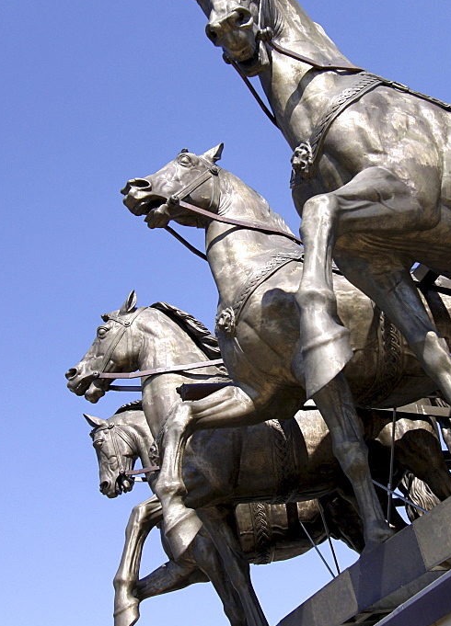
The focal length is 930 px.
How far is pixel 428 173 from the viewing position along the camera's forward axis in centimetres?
564

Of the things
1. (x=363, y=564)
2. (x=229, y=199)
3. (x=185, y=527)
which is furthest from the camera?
(x=229, y=199)

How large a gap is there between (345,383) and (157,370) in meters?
3.62

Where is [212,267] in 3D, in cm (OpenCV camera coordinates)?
(-11, -39, 786)

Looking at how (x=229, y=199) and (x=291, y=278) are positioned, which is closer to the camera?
(x=291, y=278)

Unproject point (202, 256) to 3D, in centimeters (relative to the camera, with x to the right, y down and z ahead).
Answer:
(-20, -50, 819)

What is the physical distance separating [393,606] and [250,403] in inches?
87.1

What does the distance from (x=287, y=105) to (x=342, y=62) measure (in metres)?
0.54

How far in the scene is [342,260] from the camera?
579 centimetres

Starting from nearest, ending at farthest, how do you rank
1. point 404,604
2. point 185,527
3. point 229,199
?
point 404,604 < point 185,527 < point 229,199

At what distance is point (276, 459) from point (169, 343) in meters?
2.05

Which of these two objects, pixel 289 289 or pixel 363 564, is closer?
pixel 363 564

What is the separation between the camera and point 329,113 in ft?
19.7

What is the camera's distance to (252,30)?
255 inches

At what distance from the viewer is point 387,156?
5652mm

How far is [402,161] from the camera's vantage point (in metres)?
5.62

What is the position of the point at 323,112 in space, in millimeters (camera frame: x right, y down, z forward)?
(644, -1319, 6062)

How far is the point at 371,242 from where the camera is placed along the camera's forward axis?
5630 mm

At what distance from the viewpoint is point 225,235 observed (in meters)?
7.98

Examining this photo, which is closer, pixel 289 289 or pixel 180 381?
pixel 289 289

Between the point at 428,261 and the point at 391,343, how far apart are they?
4.39 ft

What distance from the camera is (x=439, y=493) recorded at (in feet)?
28.5

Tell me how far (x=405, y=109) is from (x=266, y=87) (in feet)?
3.62
